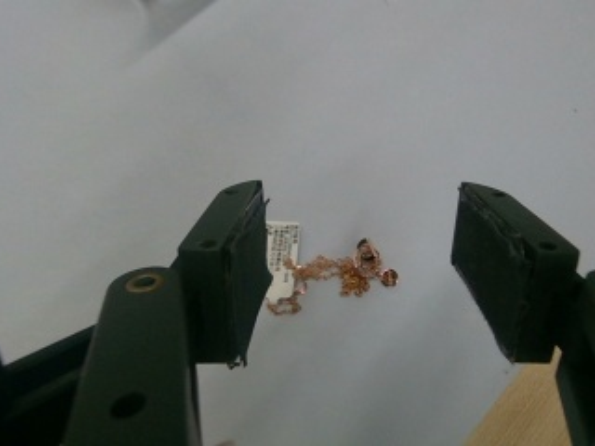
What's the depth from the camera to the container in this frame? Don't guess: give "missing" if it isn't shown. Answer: missing
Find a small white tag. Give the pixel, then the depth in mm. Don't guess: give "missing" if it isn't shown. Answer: [283, 244], 163 mm
